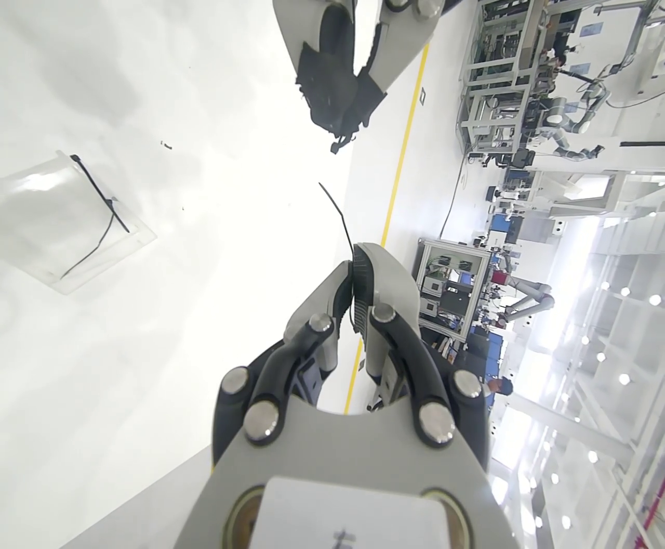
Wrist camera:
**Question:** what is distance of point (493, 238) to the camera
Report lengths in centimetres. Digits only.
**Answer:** 587.1

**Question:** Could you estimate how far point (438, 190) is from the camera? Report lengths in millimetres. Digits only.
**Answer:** 3391

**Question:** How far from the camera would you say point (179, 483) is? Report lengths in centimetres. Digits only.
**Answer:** 47.2

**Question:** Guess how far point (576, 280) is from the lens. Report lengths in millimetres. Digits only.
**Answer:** 4921

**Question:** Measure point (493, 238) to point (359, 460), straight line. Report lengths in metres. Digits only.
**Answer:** 6.859

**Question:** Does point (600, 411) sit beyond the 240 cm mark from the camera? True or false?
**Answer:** True.

